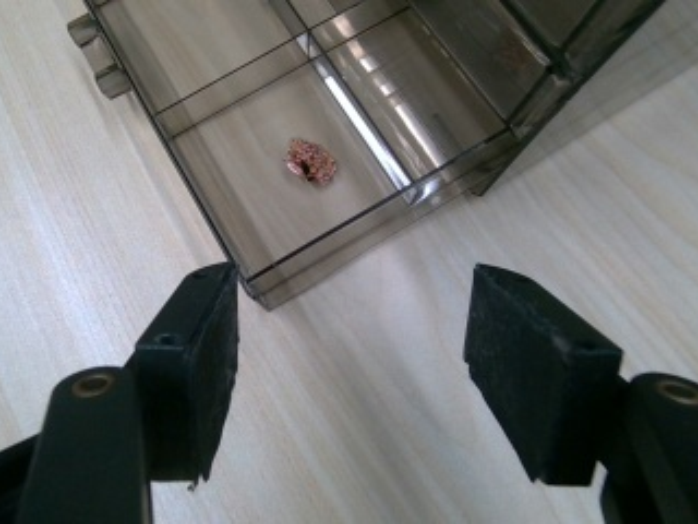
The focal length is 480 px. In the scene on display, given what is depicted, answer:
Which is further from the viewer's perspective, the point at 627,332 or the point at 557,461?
the point at 627,332

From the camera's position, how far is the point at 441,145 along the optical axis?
0.623 ft

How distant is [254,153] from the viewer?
0.183 m

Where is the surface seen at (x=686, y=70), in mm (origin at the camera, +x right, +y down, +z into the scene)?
(141, -80, 211)

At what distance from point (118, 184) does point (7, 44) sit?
82 millimetres

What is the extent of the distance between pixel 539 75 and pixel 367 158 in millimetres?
73

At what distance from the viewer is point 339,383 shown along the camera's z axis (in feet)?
0.549

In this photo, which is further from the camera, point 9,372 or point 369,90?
point 369,90

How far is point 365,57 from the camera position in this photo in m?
0.196

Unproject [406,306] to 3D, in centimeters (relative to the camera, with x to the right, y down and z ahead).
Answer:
(2.1, 1.6, 17.6)

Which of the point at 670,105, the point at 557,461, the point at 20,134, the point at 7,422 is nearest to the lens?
the point at 557,461

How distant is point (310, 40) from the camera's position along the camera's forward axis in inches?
7.69

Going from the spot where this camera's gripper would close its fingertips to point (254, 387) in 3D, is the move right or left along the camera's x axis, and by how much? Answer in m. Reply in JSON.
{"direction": "left", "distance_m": 0.032}

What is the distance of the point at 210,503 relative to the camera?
154 millimetres

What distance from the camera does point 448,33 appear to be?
156 mm

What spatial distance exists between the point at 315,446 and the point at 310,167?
10.0 cm

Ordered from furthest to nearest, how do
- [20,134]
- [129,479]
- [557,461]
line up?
1. [20,134]
2. [557,461]
3. [129,479]

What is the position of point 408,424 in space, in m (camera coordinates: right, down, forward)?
(0.020, 0.056, 0.166)

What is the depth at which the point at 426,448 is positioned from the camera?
165 millimetres

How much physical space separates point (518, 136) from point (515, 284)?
0.249 ft

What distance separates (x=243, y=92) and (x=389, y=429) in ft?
0.459

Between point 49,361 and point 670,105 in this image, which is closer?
point 49,361

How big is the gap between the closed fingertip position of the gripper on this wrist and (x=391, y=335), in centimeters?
6.6

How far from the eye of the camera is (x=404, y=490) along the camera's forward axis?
16.1 cm

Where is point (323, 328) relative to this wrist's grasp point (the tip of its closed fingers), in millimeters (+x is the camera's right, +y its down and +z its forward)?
(-8, 18, 58)

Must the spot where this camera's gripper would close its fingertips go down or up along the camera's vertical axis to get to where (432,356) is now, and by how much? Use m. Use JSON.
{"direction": "down", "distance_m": 0.027}

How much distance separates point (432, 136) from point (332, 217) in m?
0.052
